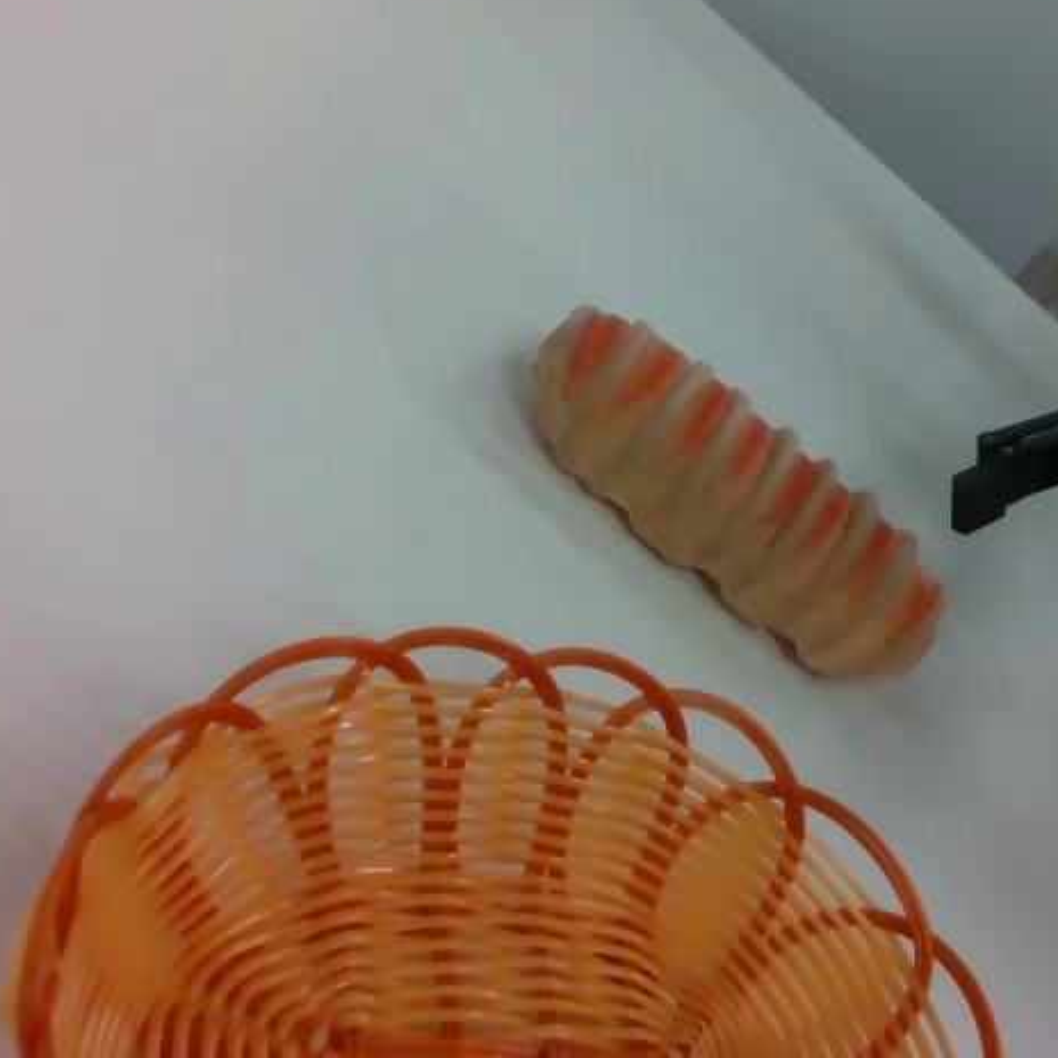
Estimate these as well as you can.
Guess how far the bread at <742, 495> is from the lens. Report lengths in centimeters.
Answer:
Approx. 37.4 cm.
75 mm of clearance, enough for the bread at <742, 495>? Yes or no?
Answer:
Yes.
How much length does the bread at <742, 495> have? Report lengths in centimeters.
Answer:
Approx. 13.6 cm.
